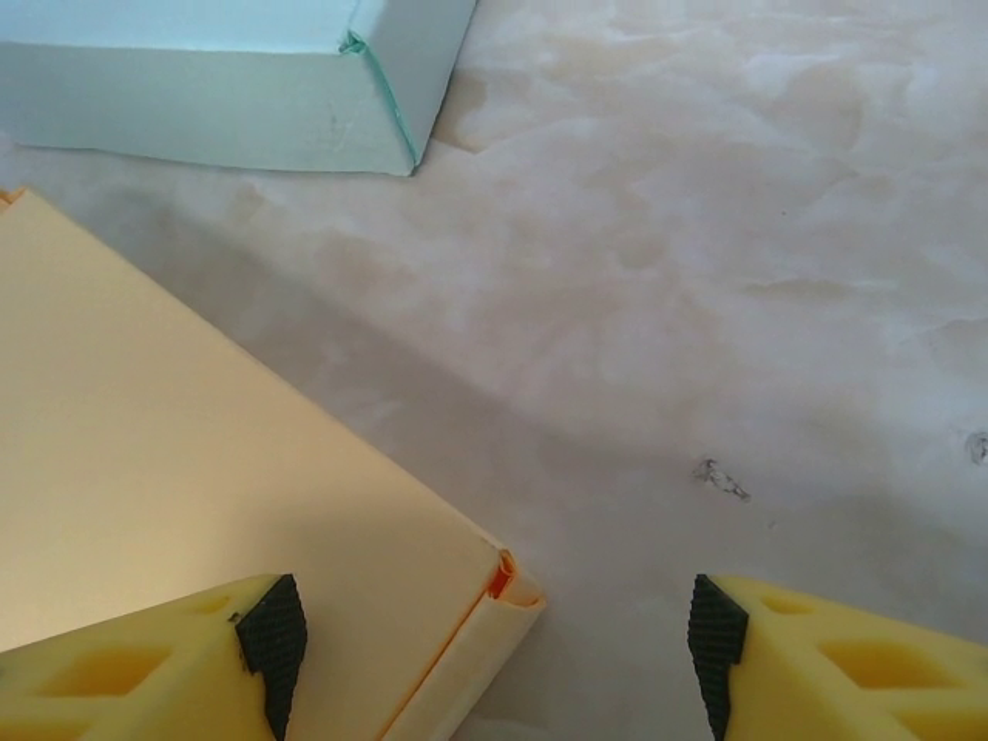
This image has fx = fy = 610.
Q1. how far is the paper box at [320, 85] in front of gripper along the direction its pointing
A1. 3.5 in

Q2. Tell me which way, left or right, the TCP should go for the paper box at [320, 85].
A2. Left

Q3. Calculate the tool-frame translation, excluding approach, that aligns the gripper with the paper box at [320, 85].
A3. Left 1.6 in and up 2.9 in

